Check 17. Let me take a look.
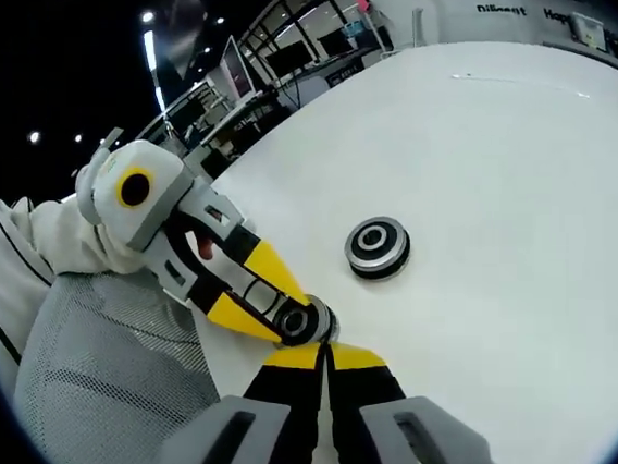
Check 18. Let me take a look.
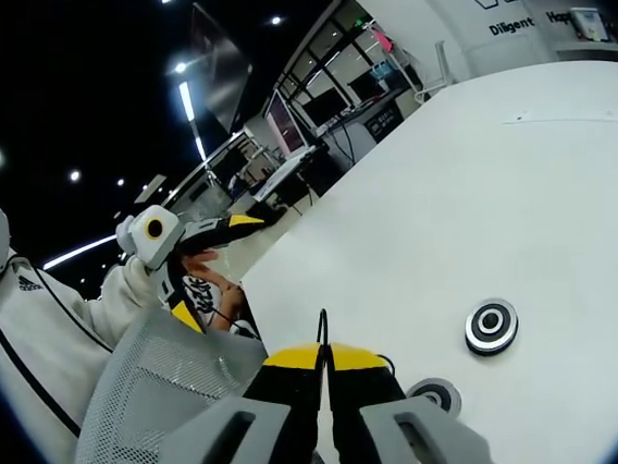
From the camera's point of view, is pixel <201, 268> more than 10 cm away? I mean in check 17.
Yes
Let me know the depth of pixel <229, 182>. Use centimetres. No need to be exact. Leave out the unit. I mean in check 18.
370
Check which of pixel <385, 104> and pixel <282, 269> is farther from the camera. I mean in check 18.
pixel <385, 104>
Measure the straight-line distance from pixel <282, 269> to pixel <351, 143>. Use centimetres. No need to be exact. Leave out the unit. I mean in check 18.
198
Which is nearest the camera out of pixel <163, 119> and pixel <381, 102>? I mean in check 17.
pixel <381, 102>
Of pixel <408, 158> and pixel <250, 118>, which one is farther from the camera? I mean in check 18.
pixel <250, 118>
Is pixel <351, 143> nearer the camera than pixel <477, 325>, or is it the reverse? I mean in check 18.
pixel <477, 325>
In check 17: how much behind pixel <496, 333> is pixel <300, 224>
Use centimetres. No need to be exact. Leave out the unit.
15
